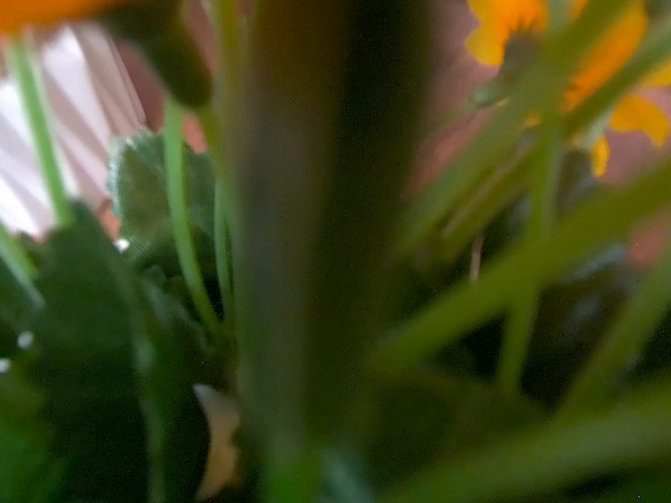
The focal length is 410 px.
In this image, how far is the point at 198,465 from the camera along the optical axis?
0.073m

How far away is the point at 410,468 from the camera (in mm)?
72

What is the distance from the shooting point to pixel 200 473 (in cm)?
7.5

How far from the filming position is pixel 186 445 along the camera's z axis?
69 mm
